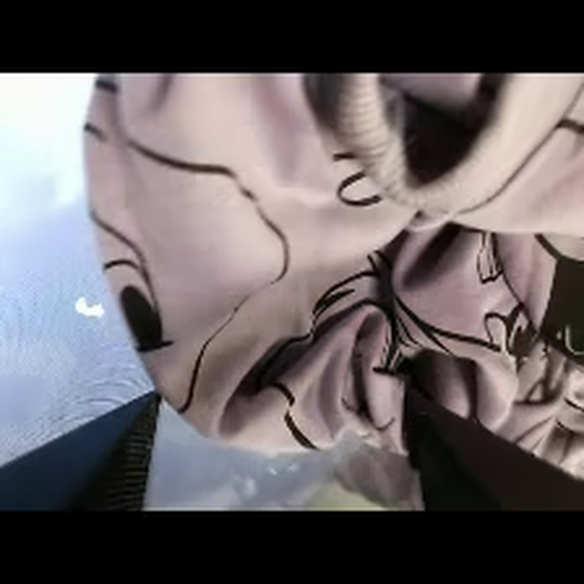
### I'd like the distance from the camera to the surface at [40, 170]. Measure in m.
0.116 m.

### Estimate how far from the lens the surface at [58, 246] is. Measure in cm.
12.4 cm.

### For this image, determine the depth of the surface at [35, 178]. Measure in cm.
11.6 cm.

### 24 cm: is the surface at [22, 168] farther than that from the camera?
No.

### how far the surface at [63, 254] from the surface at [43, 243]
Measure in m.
0.005 m.

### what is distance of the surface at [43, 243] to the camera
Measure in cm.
12.1 cm.

